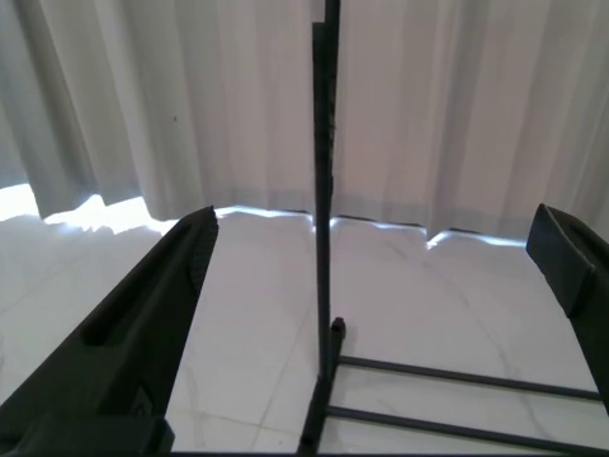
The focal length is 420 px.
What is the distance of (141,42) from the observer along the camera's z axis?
1388 mm

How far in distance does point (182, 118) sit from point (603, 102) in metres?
1.377

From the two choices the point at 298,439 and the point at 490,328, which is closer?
the point at 298,439

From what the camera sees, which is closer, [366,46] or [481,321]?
[481,321]

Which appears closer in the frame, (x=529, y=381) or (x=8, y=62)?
(x=529, y=381)

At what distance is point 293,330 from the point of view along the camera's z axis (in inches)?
43.03

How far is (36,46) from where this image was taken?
58.61 inches

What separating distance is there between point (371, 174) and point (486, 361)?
78.3cm

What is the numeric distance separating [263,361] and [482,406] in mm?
511

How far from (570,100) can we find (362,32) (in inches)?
26.59

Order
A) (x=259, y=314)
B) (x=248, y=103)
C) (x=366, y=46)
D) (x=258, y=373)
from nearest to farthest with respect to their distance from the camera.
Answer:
1. (x=258, y=373)
2. (x=259, y=314)
3. (x=366, y=46)
4. (x=248, y=103)

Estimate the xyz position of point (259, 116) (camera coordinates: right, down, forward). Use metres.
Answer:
(-0.158, -0.405, 1.512)

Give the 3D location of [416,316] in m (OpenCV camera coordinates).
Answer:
(0.312, 0.244, 1.117)

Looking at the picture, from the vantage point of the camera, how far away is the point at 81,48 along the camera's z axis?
4.597 ft

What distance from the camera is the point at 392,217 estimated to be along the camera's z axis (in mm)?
1550

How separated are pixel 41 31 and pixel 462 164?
1505mm

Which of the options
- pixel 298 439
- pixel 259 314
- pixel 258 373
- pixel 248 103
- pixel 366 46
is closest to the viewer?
pixel 298 439

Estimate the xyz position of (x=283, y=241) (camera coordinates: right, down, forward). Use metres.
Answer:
(-0.069, 0.048, 1.471)

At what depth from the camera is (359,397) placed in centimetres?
90.2

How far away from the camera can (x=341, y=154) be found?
1443 millimetres

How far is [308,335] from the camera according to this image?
1.074 meters

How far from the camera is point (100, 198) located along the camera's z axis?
1.760m

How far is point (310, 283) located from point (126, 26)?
988 millimetres
